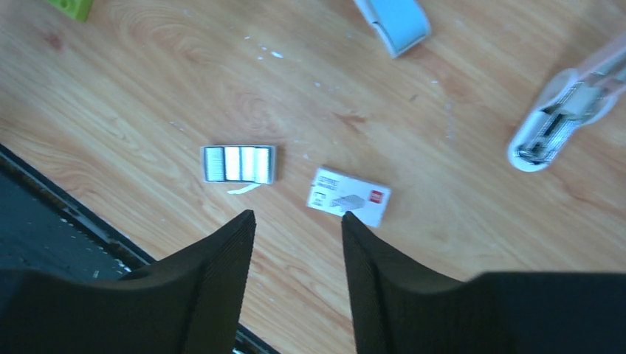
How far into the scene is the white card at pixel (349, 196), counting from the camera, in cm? 23.0 centimetres
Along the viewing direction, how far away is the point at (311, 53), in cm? 23.4 centimetres
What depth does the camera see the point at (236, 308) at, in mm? 114 millimetres
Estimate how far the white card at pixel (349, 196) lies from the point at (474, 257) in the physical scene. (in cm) 10.7 centimetres
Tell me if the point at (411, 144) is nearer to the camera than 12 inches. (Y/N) Y
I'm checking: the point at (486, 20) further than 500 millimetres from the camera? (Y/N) N
